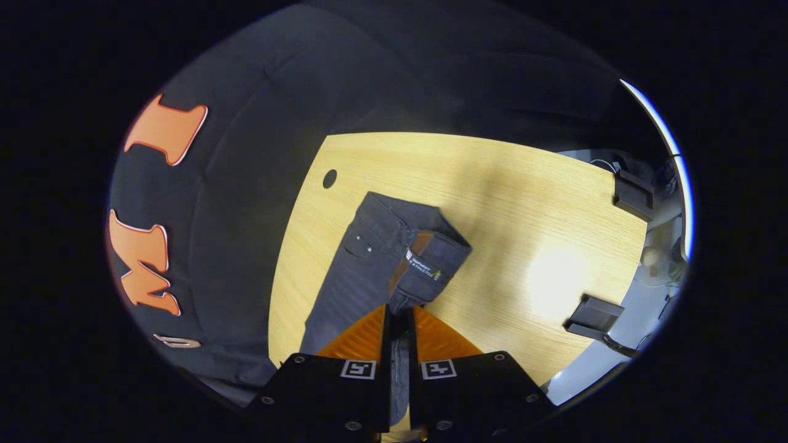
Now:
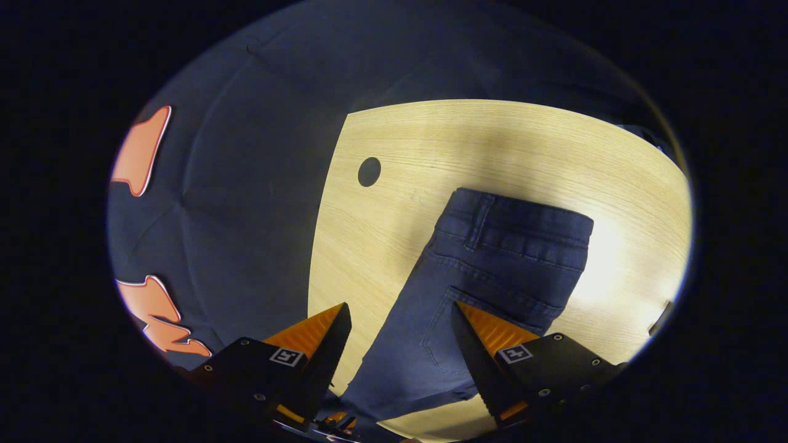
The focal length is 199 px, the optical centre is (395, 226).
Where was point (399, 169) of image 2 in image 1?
[348, 178]
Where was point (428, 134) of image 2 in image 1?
[369, 156]
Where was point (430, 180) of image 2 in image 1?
[362, 185]
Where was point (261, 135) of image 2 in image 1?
[266, 144]
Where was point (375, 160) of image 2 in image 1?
[335, 171]
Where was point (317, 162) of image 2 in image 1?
[299, 169]
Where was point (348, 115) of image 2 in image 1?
[327, 137]
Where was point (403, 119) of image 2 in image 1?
[359, 145]
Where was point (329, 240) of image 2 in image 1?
[297, 224]
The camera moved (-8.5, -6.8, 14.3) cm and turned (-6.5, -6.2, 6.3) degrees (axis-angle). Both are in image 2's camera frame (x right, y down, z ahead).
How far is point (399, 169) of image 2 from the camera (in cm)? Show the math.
In image 1: (348, 178)
Lens distortion: too large to triangulate
Depth ≈ 29.2 cm
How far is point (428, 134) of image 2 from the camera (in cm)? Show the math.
In image 1: (369, 156)
Lens distortion: too large to triangulate
Depth ≈ 26.3 cm
